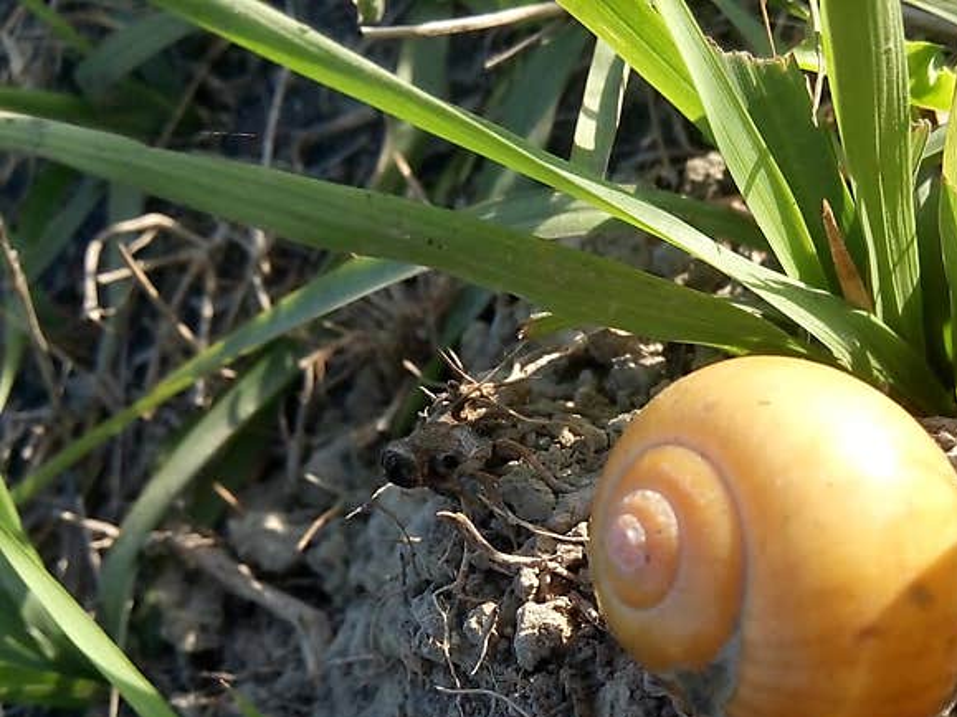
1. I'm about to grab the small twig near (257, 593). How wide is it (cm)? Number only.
0.2
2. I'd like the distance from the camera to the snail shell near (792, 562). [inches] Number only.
4.7
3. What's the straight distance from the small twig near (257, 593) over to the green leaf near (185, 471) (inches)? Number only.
0.5
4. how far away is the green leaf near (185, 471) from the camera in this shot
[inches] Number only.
6.9
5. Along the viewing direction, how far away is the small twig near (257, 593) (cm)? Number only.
17.5
